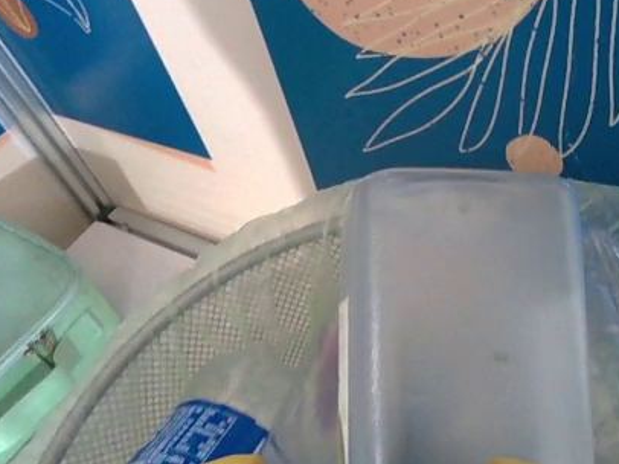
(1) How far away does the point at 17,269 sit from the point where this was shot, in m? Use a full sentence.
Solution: From the viewpoint of this photo, the point at 17,269 is 0.609m away.
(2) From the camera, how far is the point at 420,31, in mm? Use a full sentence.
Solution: Relative to the camera, the point at 420,31 sits at a depth of 332mm.
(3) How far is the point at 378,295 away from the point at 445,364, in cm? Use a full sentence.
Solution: distance from the point at 378,295 to the point at 445,364 is roughly 2.2cm
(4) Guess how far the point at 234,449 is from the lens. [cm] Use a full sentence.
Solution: From the lens, the point at 234,449 is about 20.6cm away.
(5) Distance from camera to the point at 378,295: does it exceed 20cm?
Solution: No
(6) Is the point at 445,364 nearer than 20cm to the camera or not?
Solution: Yes
